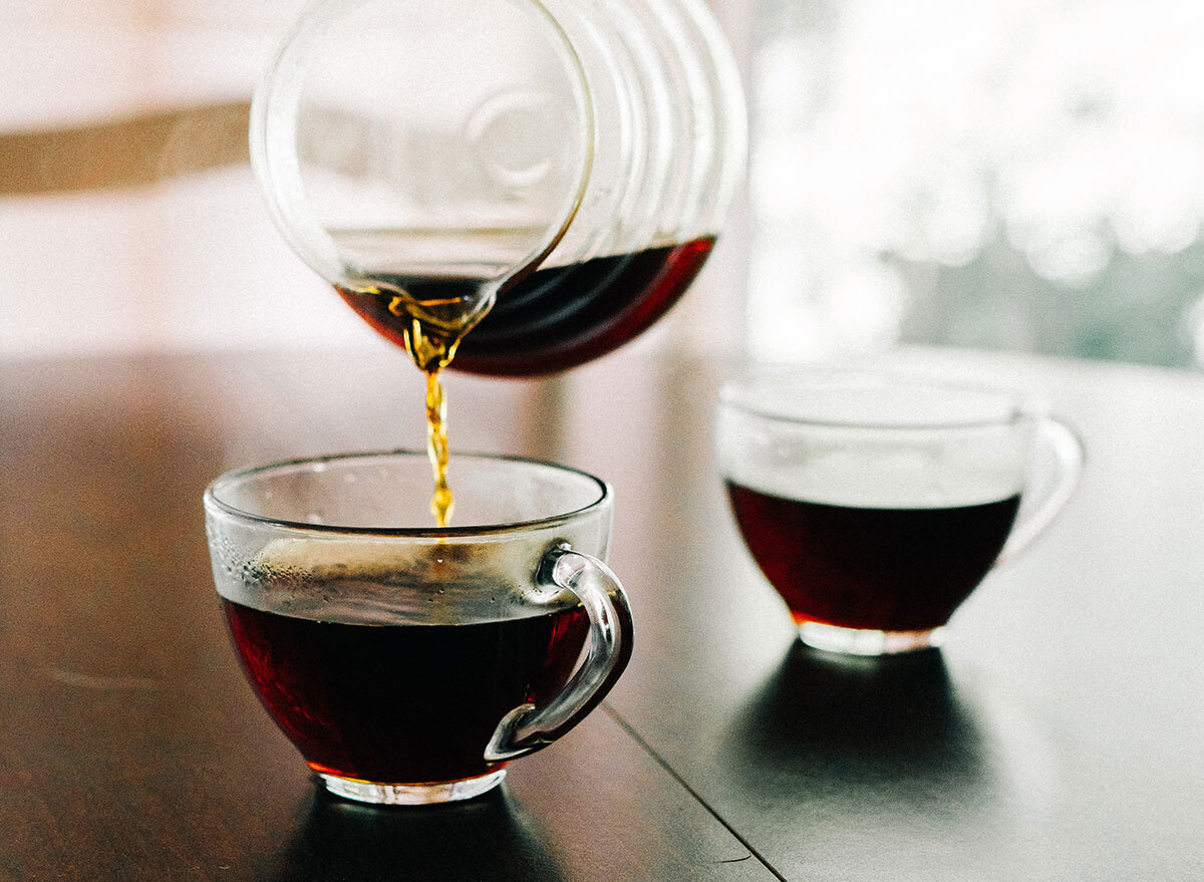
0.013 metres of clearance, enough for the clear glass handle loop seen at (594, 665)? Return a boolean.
False
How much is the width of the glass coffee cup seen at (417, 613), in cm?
9.8 centimetres.
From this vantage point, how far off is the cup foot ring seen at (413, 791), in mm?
506 millimetres.
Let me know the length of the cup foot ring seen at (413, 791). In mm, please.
42 millimetres.
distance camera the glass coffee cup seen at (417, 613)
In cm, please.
49.7 centimetres.
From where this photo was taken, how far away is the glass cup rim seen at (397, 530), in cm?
48.7 centimetres.
